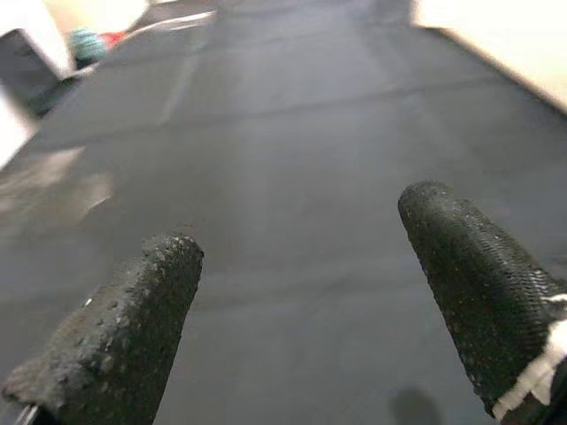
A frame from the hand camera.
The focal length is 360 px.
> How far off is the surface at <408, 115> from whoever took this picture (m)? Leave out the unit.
0.377
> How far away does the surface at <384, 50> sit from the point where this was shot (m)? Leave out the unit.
0.490
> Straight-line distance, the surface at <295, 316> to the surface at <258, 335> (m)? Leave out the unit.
0.025
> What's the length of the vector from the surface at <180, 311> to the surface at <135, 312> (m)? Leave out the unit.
0.015
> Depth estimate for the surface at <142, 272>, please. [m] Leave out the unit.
0.073
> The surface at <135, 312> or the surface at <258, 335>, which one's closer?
surface at <135, 312>
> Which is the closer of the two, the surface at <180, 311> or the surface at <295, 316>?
surface at <180, 311>
